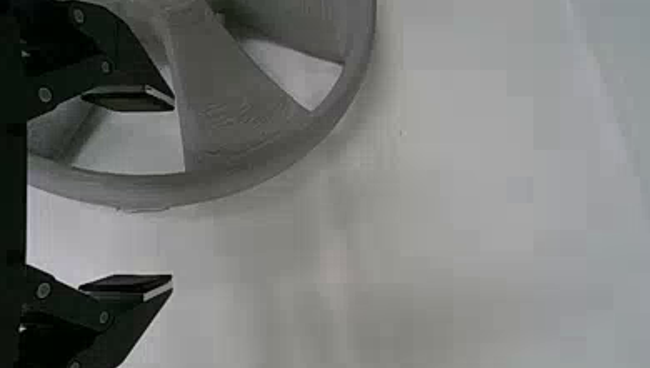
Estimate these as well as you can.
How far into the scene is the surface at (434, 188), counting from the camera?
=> 10.9 inches
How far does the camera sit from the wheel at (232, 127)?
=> 9.3 inches
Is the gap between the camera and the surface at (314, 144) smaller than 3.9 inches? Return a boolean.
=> false
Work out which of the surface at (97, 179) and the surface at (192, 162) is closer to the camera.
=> the surface at (97, 179)
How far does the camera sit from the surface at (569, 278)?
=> 11.1 inches
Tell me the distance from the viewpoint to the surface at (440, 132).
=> 11.4 inches
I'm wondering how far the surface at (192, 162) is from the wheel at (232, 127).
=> 1.3 inches
